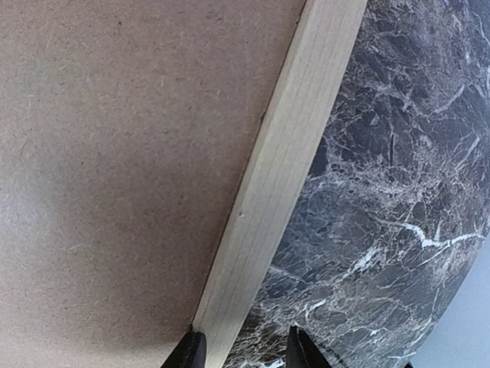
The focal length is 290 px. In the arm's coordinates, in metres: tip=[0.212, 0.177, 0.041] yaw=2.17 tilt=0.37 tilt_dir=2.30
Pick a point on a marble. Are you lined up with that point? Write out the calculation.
Marble: pixel (396, 210)
Spot straight below the gripper: (237, 328)
Gap right in the picture ≈ 0.106 m
Gap up in the picture ≈ 0.019 m
Picture right, in the arm's axes = (cos(yaw), sin(yaw)) = (cos(2.17), sin(2.17)) = (-0.564, 0.826)
Picture up, in the arm's axes = (-sin(yaw), cos(yaw)) = (-0.826, -0.564)
Move = gap right × picture right + gap up × picture up = 0.106 × (-0.564, 0.826) + 0.019 × (-0.826, -0.564) = (-0.075, 0.077) m
Target = tip + move = (0.212, 0.177) + (-0.075, 0.077) = (0.137, 0.254) m
Length of the move = √((-0.075)² + 0.077²) = 0.107 m
Lined up (within 0.02 m)? 0.107 ≥ 0.02, so no
